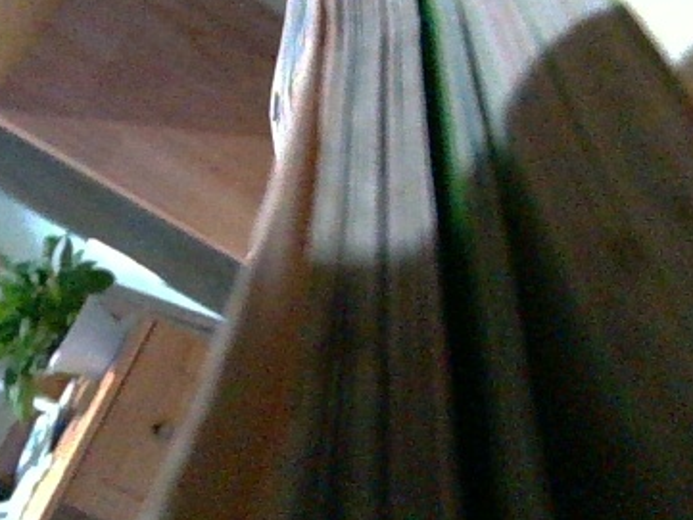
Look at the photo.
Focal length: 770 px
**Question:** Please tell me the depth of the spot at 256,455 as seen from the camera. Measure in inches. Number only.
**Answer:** 2.6

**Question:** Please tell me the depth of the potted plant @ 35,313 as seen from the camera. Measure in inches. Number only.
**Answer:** 61.6

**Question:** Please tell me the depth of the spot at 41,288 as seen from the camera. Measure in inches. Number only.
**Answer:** 63.3

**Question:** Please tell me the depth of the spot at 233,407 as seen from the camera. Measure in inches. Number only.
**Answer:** 2.6

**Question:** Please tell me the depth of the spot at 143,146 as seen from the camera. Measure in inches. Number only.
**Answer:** 33.0

